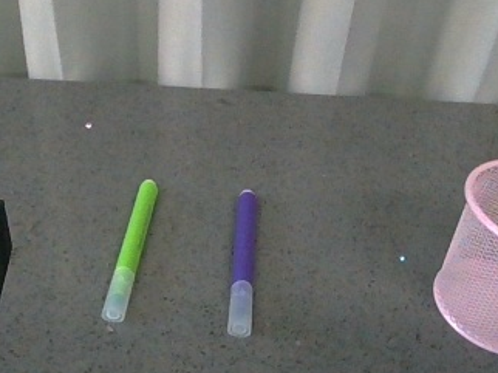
If this photo were printed on thin paper and viewed through the back against a light, would the purple pen near (243, 253) appear to the left or right of the green marker near (132, 246)?
1. left
2. right
1. left
To make the purple pen near (243, 253)'s bounding box enclose the green marker near (132, 246) as well, do you extend it on the left or right side?
1. left
2. right
1. left
